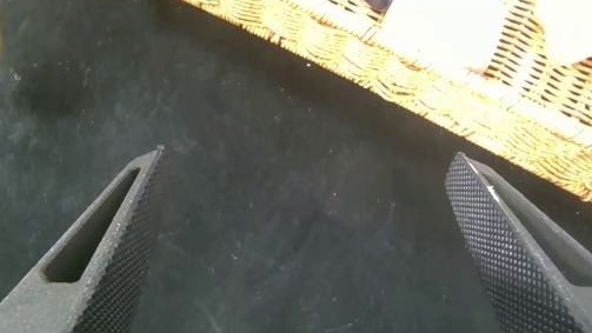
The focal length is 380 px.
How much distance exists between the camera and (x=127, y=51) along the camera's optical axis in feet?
0.881

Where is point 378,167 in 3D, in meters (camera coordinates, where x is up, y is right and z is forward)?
(-0.001, 0.054, 0.255)

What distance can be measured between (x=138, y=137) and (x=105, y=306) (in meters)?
0.198

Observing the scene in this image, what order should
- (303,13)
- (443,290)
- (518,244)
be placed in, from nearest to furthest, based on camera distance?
(518,244) → (303,13) → (443,290)

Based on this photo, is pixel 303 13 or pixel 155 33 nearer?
pixel 303 13

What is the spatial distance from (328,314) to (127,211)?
17.7cm

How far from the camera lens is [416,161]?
0.255 m

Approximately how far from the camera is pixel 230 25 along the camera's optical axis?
272 millimetres

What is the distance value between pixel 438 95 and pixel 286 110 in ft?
0.314

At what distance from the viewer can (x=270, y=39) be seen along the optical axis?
0.267 meters

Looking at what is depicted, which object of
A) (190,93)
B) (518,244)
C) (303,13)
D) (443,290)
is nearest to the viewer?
(518,244)

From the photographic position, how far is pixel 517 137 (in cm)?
22.5

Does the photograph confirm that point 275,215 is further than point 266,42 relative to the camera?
No

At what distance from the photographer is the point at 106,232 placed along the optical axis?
0.091 meters

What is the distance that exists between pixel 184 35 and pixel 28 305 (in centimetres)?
23.4

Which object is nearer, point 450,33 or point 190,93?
point 450,33

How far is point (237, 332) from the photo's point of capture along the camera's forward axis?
0.236m

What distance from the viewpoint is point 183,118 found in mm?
260

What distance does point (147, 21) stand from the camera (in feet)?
0.893

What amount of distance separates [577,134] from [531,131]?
0.021m

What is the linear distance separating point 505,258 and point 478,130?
162 mm

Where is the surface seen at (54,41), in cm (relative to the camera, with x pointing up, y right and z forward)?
(9.0, -17.4, 27.0)

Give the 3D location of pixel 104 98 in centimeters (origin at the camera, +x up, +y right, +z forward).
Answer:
(4.8, -13.4, 26.3)
